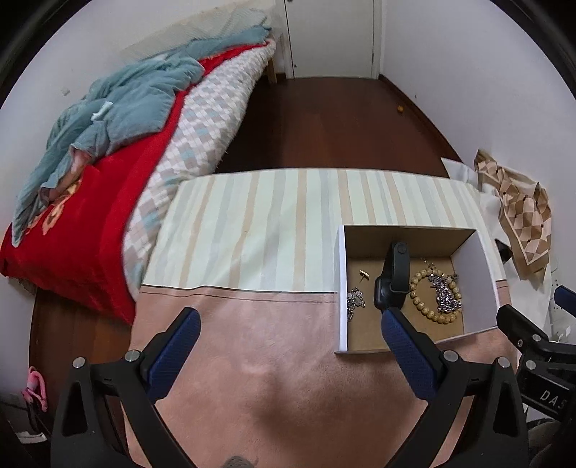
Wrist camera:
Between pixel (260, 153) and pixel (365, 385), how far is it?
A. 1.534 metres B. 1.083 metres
B
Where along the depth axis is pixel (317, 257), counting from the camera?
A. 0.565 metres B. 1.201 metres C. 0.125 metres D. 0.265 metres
D
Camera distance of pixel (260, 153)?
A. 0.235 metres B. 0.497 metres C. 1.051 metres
C
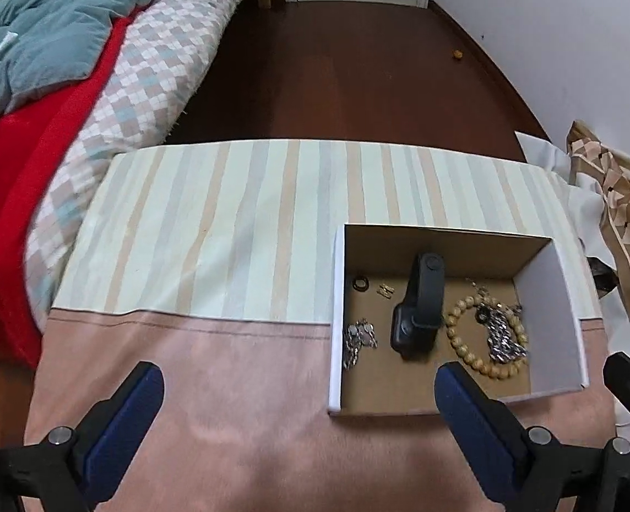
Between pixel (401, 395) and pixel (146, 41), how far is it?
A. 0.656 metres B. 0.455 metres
A
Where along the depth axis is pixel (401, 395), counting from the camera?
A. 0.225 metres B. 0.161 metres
A
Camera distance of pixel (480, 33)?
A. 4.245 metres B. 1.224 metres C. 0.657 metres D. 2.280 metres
B
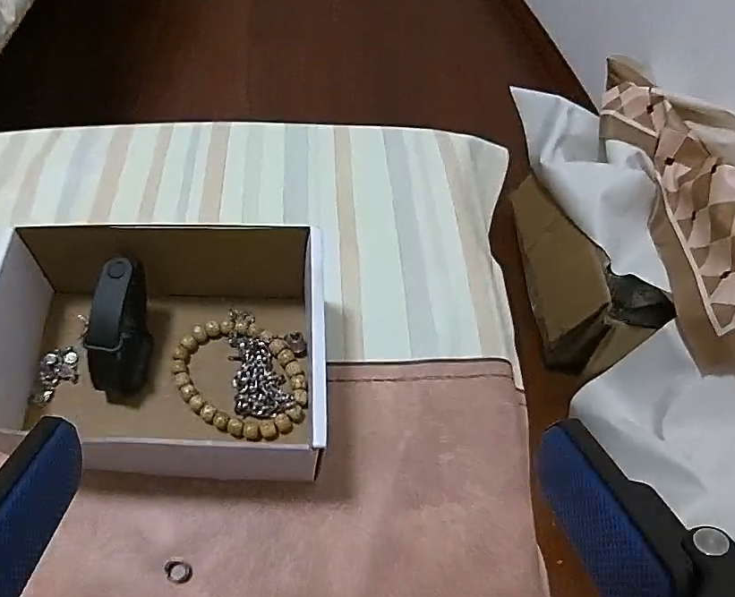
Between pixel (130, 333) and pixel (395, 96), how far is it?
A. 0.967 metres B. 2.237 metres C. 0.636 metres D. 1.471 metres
A
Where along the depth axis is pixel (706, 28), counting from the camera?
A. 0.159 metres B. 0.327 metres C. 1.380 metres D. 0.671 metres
D
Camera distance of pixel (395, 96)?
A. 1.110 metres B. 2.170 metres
A
